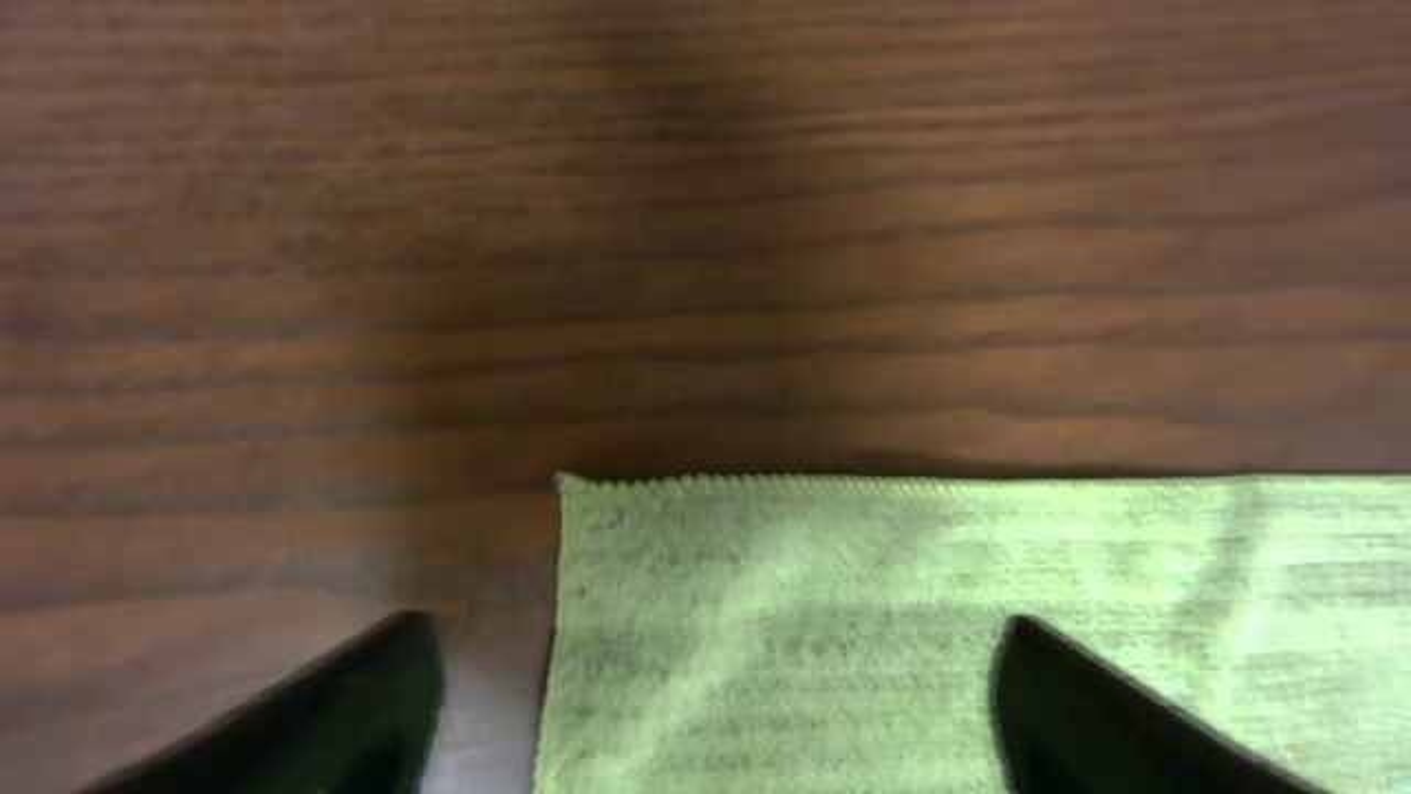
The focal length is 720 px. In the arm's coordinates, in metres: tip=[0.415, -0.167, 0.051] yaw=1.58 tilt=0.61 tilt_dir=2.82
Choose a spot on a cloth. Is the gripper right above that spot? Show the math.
Cloth: pixel (785, 605)
Spot straight below the gripper: (643, 587)
Error right in the image ~ 0.032 m
Error up in the image ~ -0.004 m
Image right, in the arm's axes = (cos(yaw), sin(yaw)) = (cos(1.58), sin(1.58)) = (-0.009, 1.000)
Image up, in the arm's axes = (-sin(yaw), cos(yaw)) = (-1.000, -0.009)
Move = error right * image right + error up * image up = 0.032 * (-0.009, 1.000) + (-0.004) * (-1.000, -0.009) = (0.004, 0.032) m
Goal = tip + move = (0.415, -0.167) + (0.004, 0.032) = (0.419, -0.135) m
Length of the move = sqrt(0.004**2 + 0.032**2) = 0.032 m
Lined up (within 0.02 m)? 0.032 >= 0.02, so no
